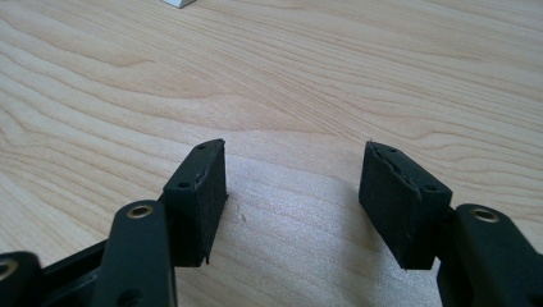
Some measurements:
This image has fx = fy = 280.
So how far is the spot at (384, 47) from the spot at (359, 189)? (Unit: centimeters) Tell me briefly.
About 10.2 cm apart.
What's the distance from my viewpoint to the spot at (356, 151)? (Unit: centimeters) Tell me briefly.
12.1 cm.
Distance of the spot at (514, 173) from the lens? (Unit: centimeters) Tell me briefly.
Estimated at 11.5 cm.
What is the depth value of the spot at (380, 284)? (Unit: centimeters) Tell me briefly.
It's roughly 9.0 cm from the lens.
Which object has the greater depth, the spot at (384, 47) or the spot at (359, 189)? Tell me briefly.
I'd go with the spot at (384, 47).
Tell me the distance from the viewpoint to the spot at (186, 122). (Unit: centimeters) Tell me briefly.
Depth: 12.9 cm.
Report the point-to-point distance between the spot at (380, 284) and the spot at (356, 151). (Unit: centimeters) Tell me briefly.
Roughly 5.3 cm in a straight line.
